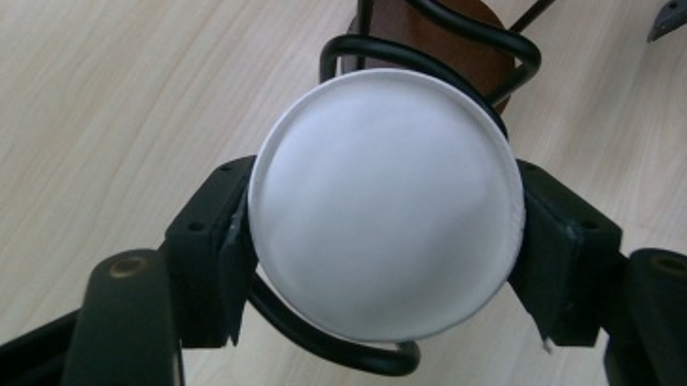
the top white cup real width: 0.054 m
measured depth of the top white cup: 0.082 m
